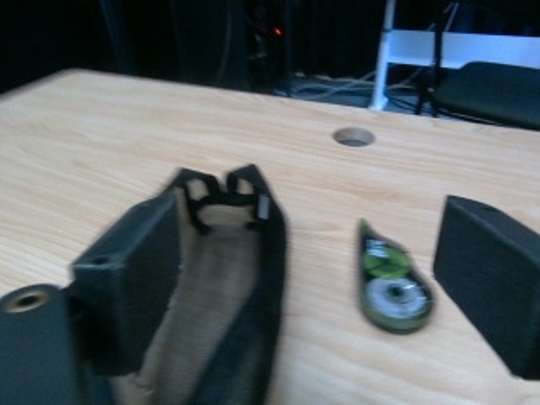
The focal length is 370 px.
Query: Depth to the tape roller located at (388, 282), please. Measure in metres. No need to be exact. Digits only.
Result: 0.25
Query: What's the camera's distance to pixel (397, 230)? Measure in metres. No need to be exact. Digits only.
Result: 0.31
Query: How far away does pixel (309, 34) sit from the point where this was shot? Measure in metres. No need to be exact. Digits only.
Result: 2.13
